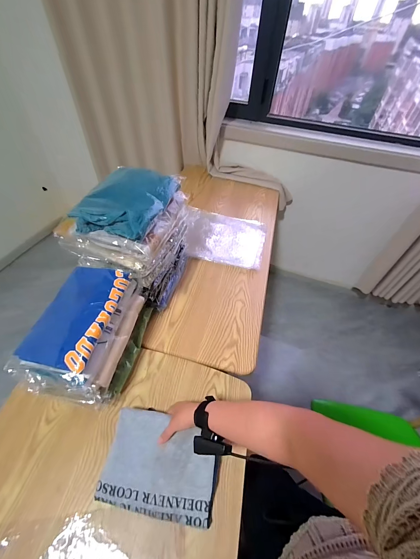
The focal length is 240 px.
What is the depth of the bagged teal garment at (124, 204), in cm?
56.5
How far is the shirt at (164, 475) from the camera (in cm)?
48.6
